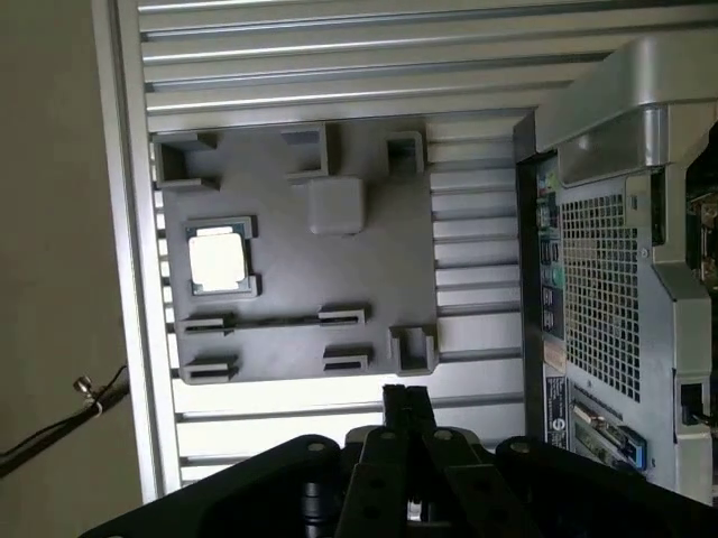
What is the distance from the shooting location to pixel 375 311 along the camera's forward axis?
0.359 m

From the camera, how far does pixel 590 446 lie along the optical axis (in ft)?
0.978

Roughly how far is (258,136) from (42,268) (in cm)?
117.0

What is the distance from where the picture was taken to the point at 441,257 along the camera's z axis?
362mm

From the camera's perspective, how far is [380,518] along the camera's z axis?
0.073 metres

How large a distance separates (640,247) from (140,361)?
1.193 ft

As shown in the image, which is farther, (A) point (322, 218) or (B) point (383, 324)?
(B) point (383, 324)

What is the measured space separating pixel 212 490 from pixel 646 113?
22.8cm

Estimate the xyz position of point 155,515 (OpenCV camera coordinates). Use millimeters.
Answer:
(-36, 42, 77)

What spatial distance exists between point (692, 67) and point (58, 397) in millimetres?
1493

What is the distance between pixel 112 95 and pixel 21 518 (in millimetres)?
1454

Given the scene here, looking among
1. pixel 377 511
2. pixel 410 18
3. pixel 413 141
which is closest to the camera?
pixel 377 511

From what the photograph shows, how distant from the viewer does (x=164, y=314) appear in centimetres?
36.5

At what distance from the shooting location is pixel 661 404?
0.211 meters

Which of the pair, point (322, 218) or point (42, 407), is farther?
point (42, 407)

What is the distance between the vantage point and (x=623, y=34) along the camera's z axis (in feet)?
1.173

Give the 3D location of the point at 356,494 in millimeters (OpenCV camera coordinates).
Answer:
(0, 40, 79)

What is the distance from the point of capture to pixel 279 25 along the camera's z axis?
0.348 m

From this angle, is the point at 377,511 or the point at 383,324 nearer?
the point at 377,511

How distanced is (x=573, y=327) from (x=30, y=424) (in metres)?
1.474

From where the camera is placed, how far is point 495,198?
0.359m

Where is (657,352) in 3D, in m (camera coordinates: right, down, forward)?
(0.145, 0.038, 0.211)

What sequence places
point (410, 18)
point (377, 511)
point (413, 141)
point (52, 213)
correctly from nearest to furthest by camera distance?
point (377, 511), point (413, 141), point (410, 18), point (52, 213)
